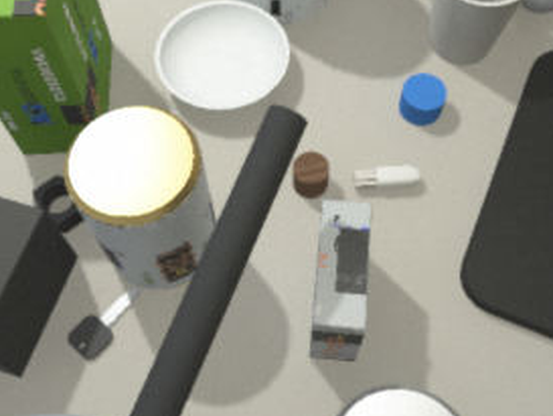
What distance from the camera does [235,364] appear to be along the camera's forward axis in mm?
451

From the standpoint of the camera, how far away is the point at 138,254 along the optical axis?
1.352ft

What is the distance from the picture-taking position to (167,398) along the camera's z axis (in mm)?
327

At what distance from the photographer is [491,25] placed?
491mm

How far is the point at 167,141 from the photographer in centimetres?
39.2

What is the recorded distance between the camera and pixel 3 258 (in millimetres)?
402
